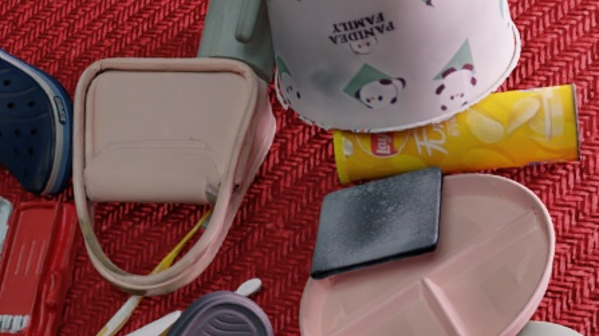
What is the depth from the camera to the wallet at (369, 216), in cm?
109.4
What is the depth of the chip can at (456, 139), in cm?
111.3
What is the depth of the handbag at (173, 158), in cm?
118.6
